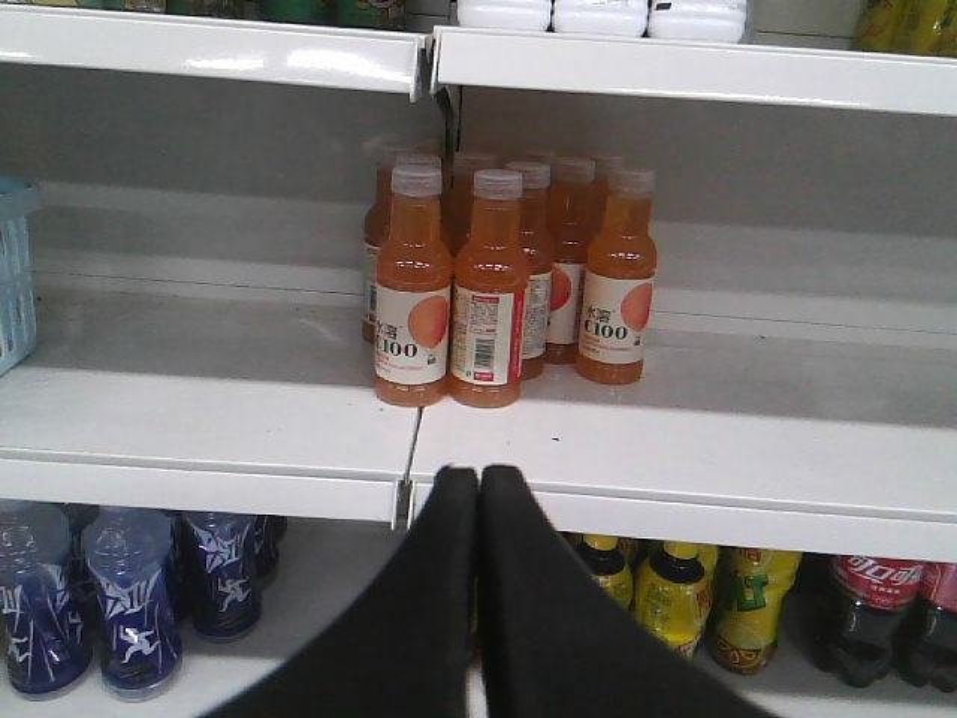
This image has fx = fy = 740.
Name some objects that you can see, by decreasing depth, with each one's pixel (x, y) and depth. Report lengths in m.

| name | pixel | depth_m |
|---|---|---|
| dark cola bottle | [927, 649] | 0.736 |
| blue plastic bottle | [219, 552] | 0.727 |
| yellow bottle | [755, 584] | 0.719 |
| dark cola bottle | [865, 602] | 0.718 |
| orange juice bottle | [604, 165] | 0.708 |
| orange juice bottle | [376, 225] | 0.707 |
| orange juice bottle | [570, 195] | 0.684 |
| blue plastic bottle | [47, 648] | 0.669 |
| orange juice bottle | [621, 271] | 0.658 |
| blue plastic bottle | [127, 551] | 0.642 |
| orange juice bottle | [537, 243] | 0.642 |
| yellow bottle | [673, 597] | 0.641 |
| orange juice bottle | [458, 207] | 0.617 |
| orange juice bottle | [491, 269] | 0.596 |
| orange juice bottle | [413, 265] | 0.590 |

